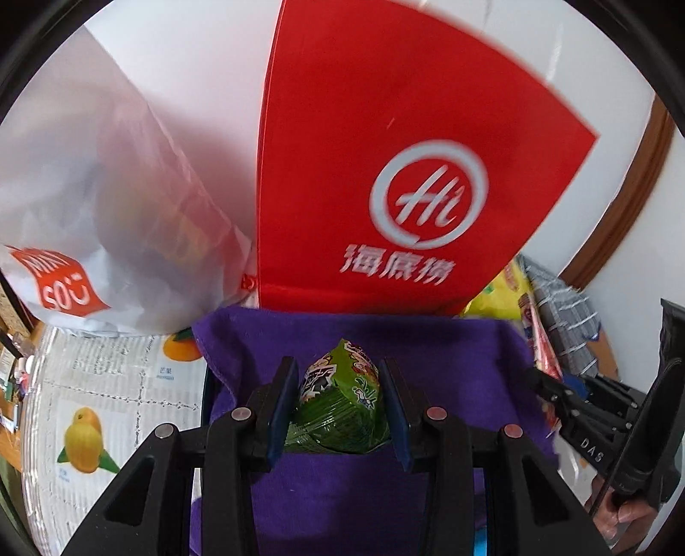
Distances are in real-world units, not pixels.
> So how far is pixel [331, 281] from pixel [437, 167]? Reply in plain English.
About 122 mm apart.
> So how far is pixel [260, 132] from pixel [260, 497]? Reply in plain English.
About 239 mm apart.
> So how far is pixel [286, 77] from pixel [302, 252]? Reply in plain English.
About 122 mm apart.
